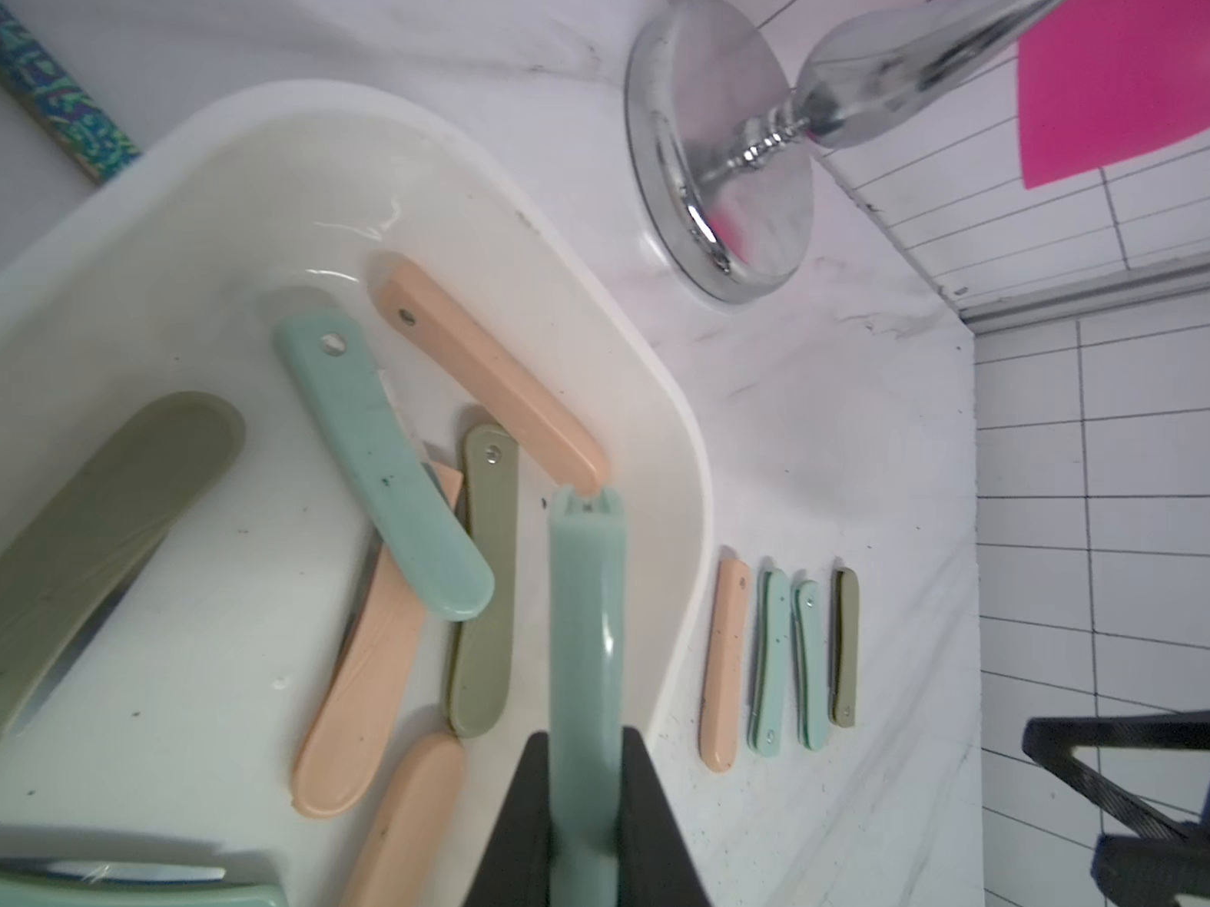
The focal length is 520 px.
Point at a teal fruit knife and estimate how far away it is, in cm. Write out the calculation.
Pixel: (588, 620)
Endpoints: (549, 702), (622, 702)
Size in pixels = 622 − 549 = 73 px
True size ≈ 1.0 cm
Distance from the camera = focal length × true size ÷ size in pixels = 520 × 1.0 ÷ 73 = 7.1 cm
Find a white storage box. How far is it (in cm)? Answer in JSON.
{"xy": [678, 476], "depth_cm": 17.4}
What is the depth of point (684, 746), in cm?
25.7
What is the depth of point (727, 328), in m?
0.301
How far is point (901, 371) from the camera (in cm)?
48.0
